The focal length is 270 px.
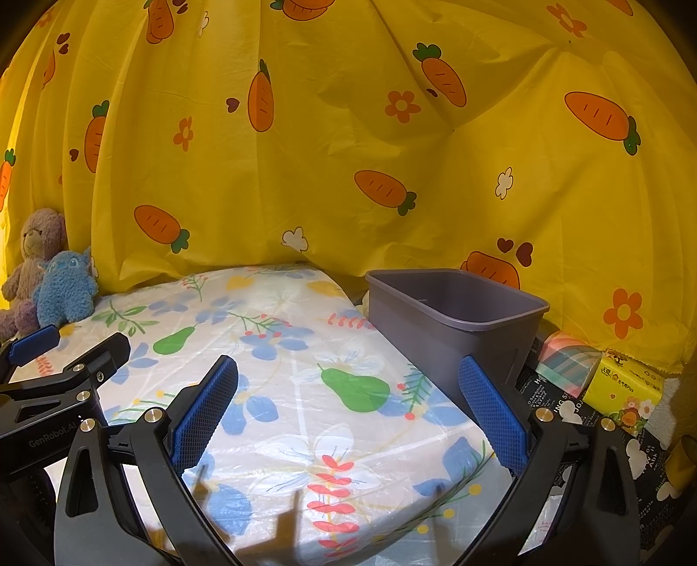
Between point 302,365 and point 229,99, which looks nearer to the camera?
point 302,365

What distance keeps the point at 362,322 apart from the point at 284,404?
194 mm

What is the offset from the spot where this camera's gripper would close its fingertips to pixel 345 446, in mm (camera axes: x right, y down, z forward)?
(-2, 107, 78)

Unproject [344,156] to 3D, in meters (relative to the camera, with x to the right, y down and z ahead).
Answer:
(-0.004, -0.304, 0.586)

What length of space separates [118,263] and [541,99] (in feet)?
3.081

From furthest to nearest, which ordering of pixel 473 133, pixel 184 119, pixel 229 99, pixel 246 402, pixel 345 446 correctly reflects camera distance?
pixel 473 133, pixel 184 119, pixel 229 99, pixel 246 402, pixel 345 446

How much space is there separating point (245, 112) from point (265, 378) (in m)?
0.462

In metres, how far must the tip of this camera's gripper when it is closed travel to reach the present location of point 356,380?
0.180

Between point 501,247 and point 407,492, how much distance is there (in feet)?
1.616

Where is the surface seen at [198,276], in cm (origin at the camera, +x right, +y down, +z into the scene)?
(-34.3, -1.9, 55.6)

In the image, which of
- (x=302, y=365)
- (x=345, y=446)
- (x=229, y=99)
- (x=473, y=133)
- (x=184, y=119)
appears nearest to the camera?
(x=345, y=446)

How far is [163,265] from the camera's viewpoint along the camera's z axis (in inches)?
21.75

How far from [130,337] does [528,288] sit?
766mm

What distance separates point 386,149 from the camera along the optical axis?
0.583 metres

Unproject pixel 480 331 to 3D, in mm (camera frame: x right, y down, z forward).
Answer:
(136, 48, 245)

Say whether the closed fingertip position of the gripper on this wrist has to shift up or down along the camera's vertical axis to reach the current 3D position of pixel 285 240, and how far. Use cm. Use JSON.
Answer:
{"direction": "up", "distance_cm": 13.0}

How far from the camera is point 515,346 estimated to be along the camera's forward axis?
29.9 cm

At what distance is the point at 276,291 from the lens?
49.2 cm

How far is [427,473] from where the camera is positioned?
0.571ft

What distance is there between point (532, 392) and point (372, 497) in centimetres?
36.8

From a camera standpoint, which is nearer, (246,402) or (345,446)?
(345,446)

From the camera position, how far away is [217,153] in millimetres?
449

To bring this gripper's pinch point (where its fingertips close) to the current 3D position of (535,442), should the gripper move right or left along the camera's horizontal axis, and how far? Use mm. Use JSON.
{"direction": "right", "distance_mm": 56}

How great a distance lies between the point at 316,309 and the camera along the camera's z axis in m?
0.448

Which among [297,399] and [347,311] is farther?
[347,311]

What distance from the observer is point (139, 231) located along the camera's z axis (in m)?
0.493

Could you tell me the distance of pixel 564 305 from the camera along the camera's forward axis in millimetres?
386
